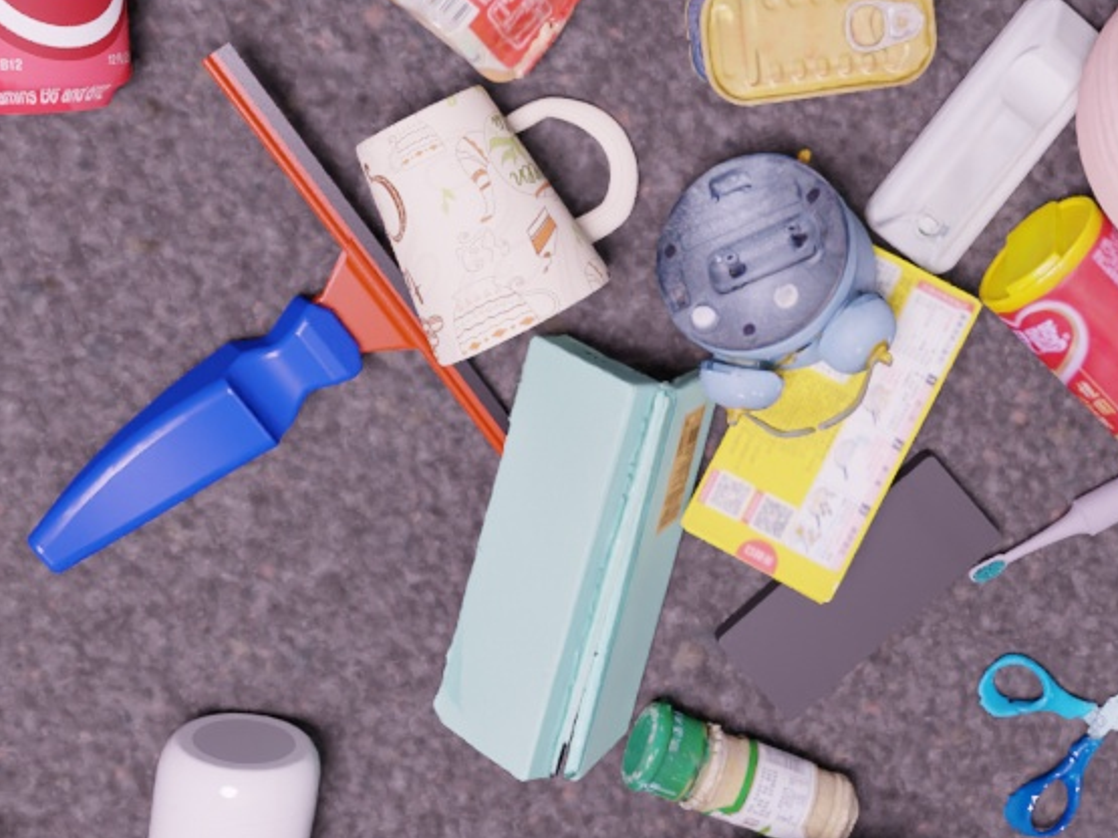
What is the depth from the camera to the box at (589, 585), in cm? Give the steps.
Opposite edges: (626, 364), (517, 778)
True size parallel to the image plane: about 19.2 cm
Size in pixels = sqrt((626 - 517)^2 + (778 - 364)^2) = 428 px
Focal length: about 1850 px
Distance from the camera = focal length * true size / size in pixels = 1850 * 19.2 / 428 = 83.0 cm
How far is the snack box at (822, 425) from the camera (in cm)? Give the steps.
Opposite edges: (910, 261), (748, 565)
True size parallel to the image plane: about 15.4 cm
Size in pixels = sqrt((910 - 748)^2 + (565 - 261)^2) = 344 px
Distance from the camera = focal length * true size / size in pixels = 1850 * 15.4 / 344 = 82.8 cm
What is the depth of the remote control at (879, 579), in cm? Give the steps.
Opposite edges: (747, 679), (968, 490)
True size parallel to the image plane: about 13.7 cm
Size in pixels = sqrt((968 - 747)^2 + (679 - 490)^2) = 291 px
Distance from the camera = focal length * true size / size in pixels = 1850 * 13.7 / 291 = 87.1 cm
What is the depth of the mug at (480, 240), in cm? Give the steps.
Opposite edges: (394, 258), (632, 146)
True size parallel to the image plane: about 11.2 cm
Size in pixels = sqrt((632 - 394)^2 + (258 - 146)^2) = 263 px
Distance from the camera = focal length * true size / size in pixels = 1850 * 11.2 / 263 = 78.8 cm
